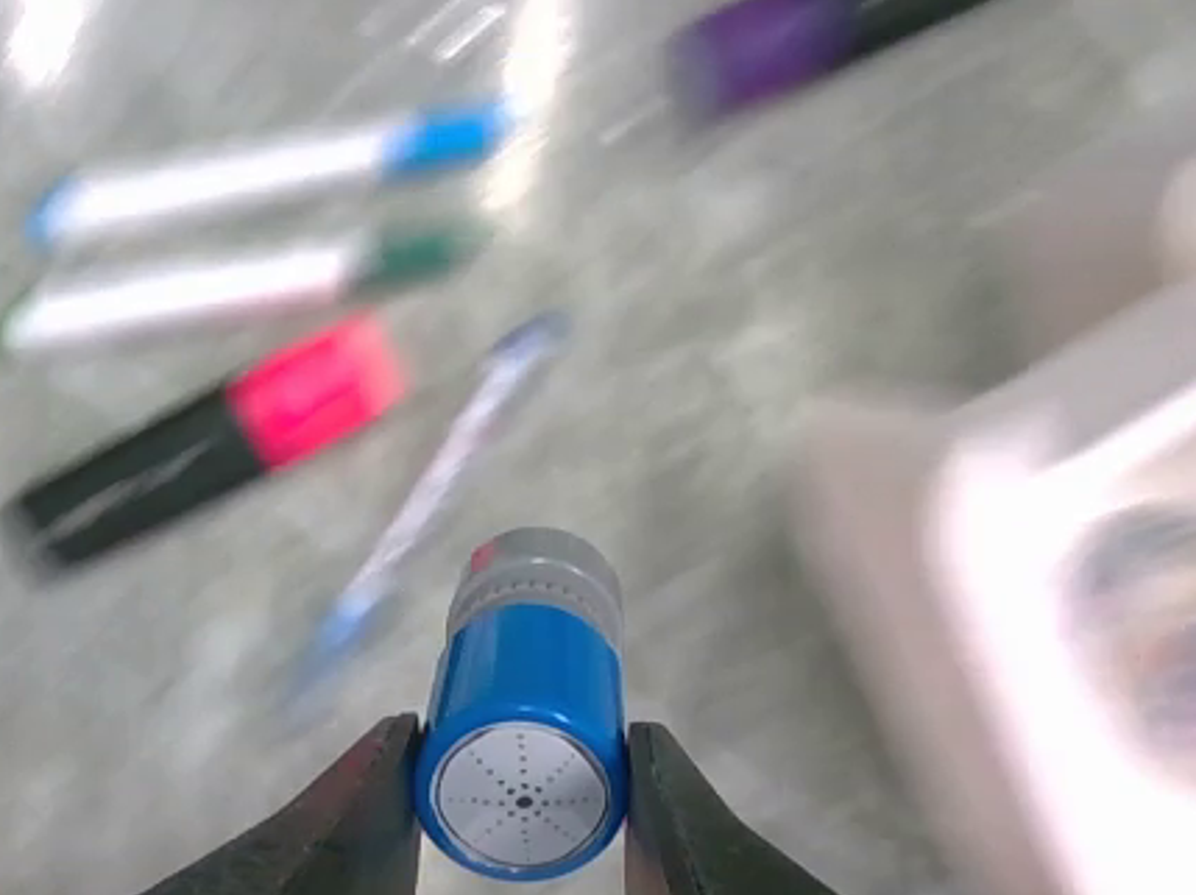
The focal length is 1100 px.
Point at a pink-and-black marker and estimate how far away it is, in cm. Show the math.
Location: (324, 386)
Endpoints: (184, 406), (226, 491)
Size in pixels = sqrt((226 - 184)^2 + (491 - 406)^2) = 95 px
Physical size ≈ 2.4 cm
Distance from the camera = focal length * physical size / size in pixels = 1100 * 2.4 / 95 = 27.8 cm
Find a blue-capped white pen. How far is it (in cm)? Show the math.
Location: (96, 204)
Endpoints: (28, 219), (509, 121)
Size in pixels = sqrt((509 - 28)^2 + (219 - 121)^2) = 491 px
Physical size ≈ 12.8 cm
Distance from the camera = focal length * physical size / size in pixels = 1100 * 12.8 / 491 = 28.7 cm
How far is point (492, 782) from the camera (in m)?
0.132
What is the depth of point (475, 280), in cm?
30.4
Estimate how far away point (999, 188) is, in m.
0.328
